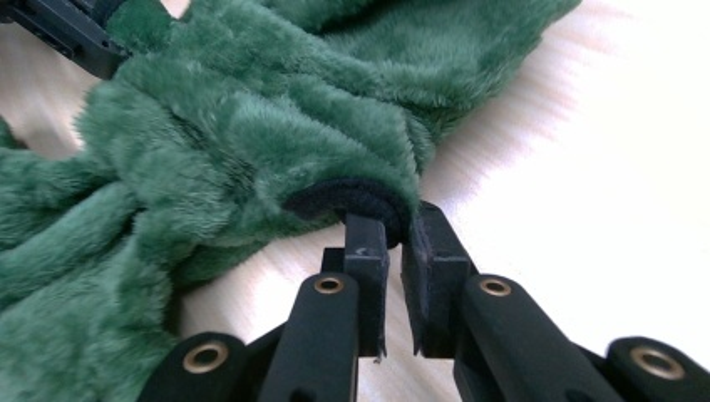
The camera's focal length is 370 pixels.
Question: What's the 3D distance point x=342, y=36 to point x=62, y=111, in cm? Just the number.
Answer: 16.3

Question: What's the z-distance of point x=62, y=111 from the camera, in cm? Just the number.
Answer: 19.0

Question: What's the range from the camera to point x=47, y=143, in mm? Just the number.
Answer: 183

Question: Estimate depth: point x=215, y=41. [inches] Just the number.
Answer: 4.8

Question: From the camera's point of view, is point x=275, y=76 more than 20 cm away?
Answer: no

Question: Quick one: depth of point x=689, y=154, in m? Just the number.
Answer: 0.122

